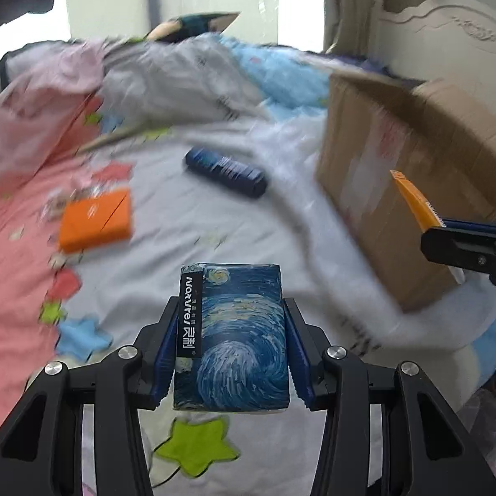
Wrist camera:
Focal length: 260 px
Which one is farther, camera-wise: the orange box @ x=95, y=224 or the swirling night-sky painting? orange box
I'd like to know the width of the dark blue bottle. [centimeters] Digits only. 4.1
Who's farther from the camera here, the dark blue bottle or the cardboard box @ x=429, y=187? dark blue bottle
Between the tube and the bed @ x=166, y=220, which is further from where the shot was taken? bed
